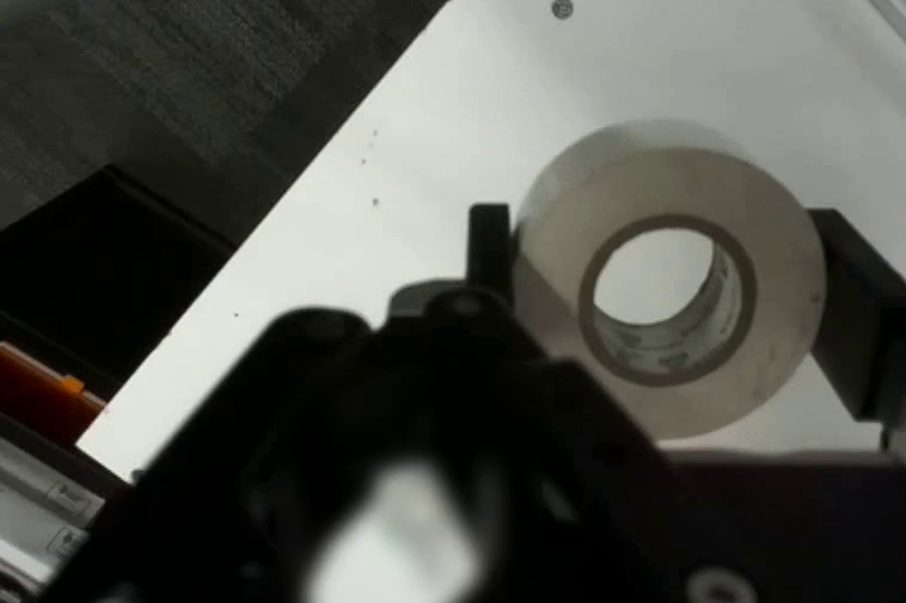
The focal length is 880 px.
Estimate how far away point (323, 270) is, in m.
0.370
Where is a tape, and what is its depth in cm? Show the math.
Position in the image: (650, 174)
Opposite edges: (544, 170), (793, 372)
Apparent span = sqrt((793 - 544)^2 + (372 - 170)^2) = 321 px
Physical span: about 5.7 cm
Depth = focal length * physical span / apparent span = 880 * 5.7 / 321 = 15.6 cm
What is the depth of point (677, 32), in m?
0.318
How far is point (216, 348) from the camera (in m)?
0.390
